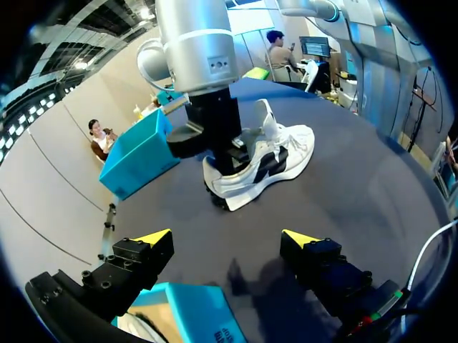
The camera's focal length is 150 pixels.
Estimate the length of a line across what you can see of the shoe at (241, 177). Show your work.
True size ≈ 23.6 cm
Edges: (216, 204), (288, 127)
Size in the image = √((288 − 216)² + (204 − 127)²) = 105 px
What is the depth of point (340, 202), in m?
0.24
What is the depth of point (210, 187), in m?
0.29
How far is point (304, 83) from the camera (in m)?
0.92
